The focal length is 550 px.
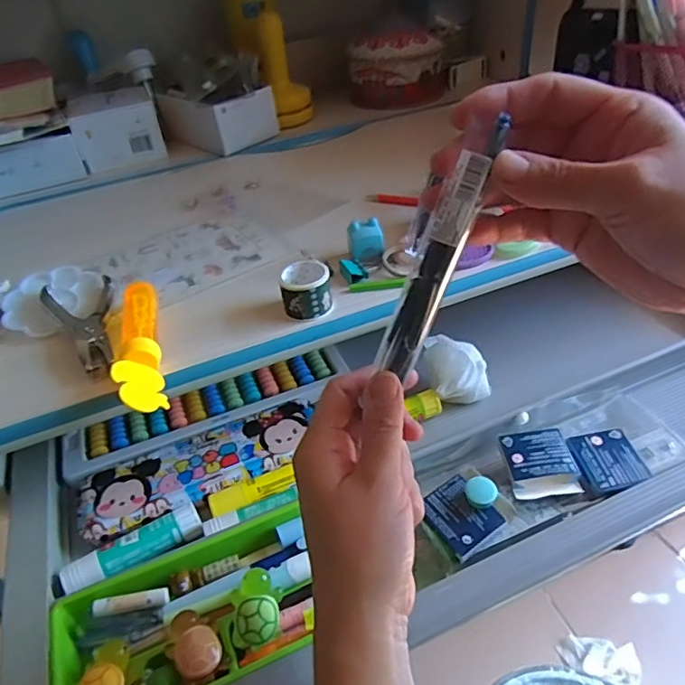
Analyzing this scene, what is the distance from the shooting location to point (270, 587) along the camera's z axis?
335 mm

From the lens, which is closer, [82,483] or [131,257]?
[82,483]

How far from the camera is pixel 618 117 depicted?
9.05 inches

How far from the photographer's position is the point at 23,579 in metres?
0.34

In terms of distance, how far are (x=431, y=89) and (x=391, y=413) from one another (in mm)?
678

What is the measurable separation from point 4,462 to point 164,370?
17.0 cm

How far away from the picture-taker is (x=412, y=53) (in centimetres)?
74.0

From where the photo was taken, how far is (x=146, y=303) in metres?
0.42

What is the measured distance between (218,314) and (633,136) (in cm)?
28.5

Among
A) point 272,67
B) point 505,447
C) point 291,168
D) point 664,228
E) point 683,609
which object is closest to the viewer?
point 664,228

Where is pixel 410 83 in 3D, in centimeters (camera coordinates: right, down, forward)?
(9.4, -35.6, 75.9)

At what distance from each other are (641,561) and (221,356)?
2.783 ft

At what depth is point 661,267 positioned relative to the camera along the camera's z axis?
22.4cm

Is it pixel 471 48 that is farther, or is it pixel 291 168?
pixel 471 48

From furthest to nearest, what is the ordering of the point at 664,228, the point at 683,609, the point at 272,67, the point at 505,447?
the point at 683,609 → the point at 272,67 → the point at 505,447 → the point at 664,228

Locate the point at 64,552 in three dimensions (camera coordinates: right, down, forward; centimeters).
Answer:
(-20.5, 15.5, 40.8)

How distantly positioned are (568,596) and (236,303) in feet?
2.52

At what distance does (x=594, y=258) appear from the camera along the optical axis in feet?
0.88

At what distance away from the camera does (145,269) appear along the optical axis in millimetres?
486

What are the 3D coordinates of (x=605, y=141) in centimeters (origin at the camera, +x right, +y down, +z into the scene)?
(11.2, -8.6, 23.5)

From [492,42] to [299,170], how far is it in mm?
431

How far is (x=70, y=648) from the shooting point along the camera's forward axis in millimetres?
332

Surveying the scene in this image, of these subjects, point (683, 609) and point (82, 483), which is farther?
point (683, 609)
